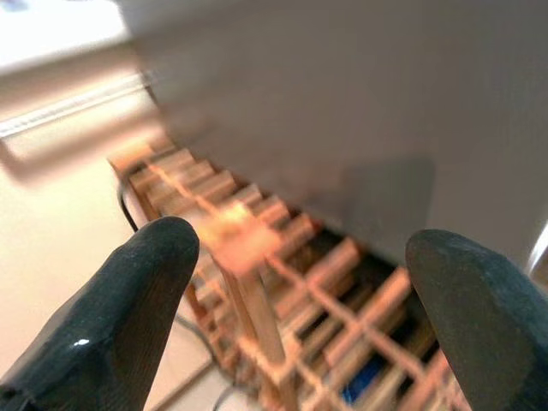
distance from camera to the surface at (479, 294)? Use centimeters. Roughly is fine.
It's about 7 cm away.

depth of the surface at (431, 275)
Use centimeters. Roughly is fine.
Depth: 9 cm.

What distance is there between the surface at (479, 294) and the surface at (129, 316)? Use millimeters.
I get 66 mm.

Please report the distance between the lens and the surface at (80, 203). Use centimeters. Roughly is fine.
I'd say 43 cm.

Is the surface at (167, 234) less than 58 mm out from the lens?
no

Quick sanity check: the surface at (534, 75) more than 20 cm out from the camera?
no

